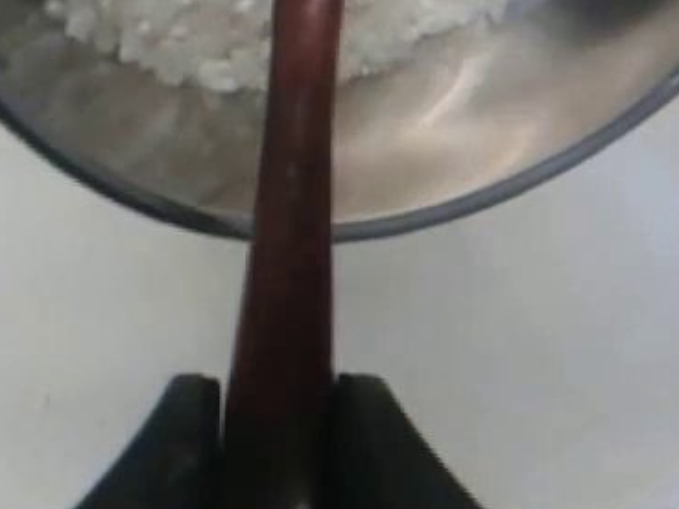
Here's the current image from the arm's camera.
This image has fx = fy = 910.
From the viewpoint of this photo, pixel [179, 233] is 20.9 cm away.
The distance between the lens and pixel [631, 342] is 37.0 cm.
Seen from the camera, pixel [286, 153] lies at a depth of 10.0 cm.
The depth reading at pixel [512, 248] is 28.4 cm.
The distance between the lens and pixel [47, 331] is 20.9 cm.
